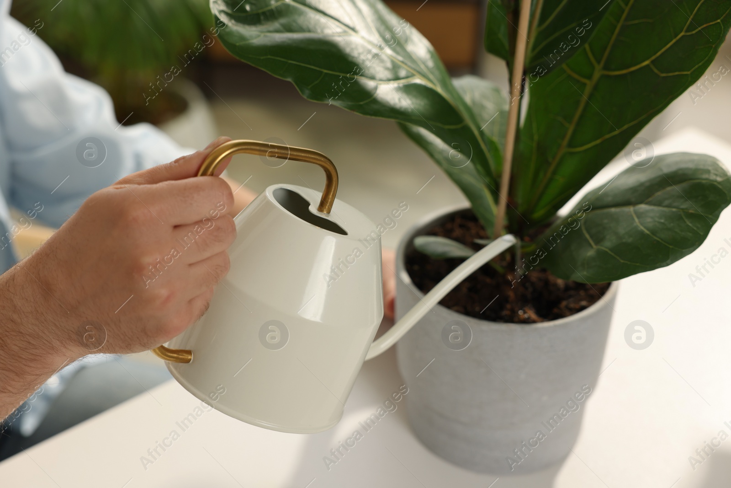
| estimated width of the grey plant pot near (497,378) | 16.9cm |
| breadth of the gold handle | 9.5cm |
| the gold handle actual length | 17.7cm |
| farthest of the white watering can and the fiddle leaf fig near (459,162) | the fiddle leaf fig |
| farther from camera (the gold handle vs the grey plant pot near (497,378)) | the grey plant pot |
